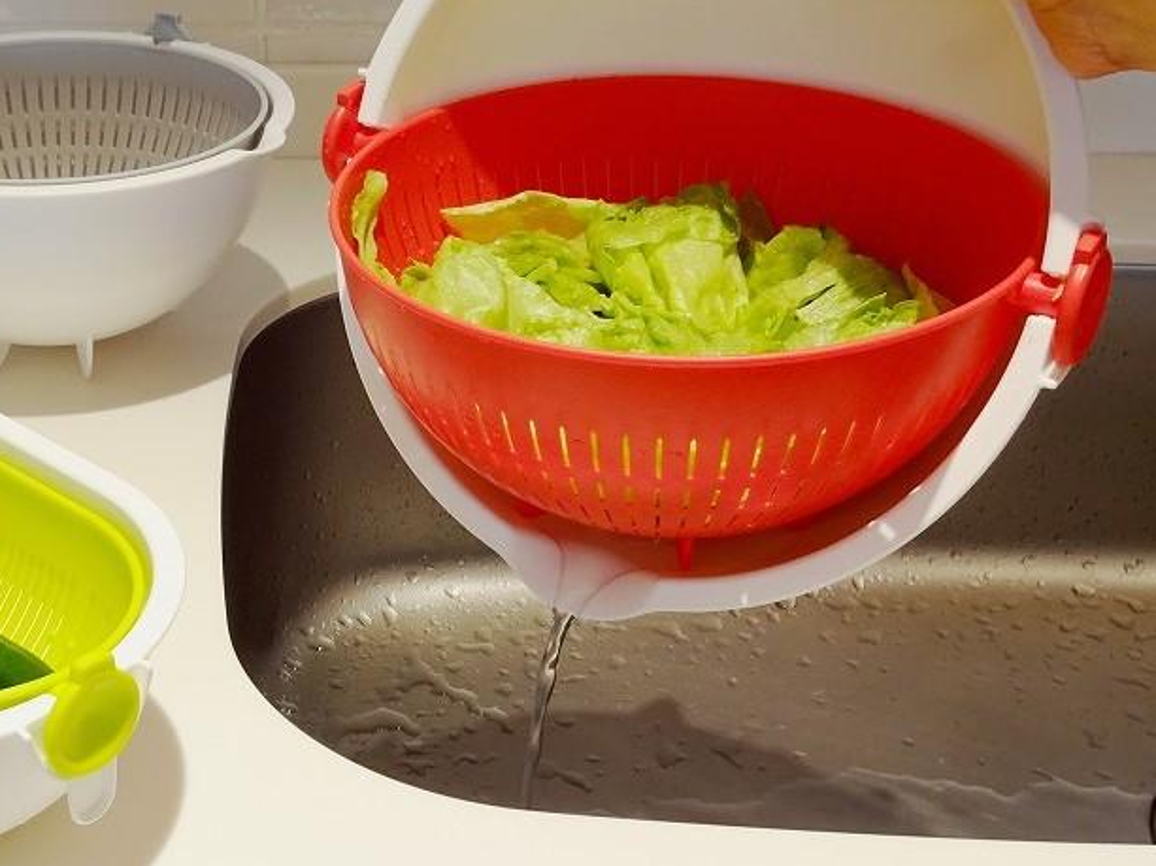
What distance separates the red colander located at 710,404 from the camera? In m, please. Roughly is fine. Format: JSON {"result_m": 0.65}
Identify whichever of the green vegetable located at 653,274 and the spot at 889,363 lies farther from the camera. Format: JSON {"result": "green vegetable located at 653,274"}
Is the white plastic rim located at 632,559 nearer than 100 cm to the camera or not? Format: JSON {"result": true}
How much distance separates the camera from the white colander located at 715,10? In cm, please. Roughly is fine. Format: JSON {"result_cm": 80}
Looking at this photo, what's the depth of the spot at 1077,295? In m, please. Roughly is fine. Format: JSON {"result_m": 0.68}
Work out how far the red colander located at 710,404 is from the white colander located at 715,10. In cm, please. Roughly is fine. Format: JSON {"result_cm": 20}
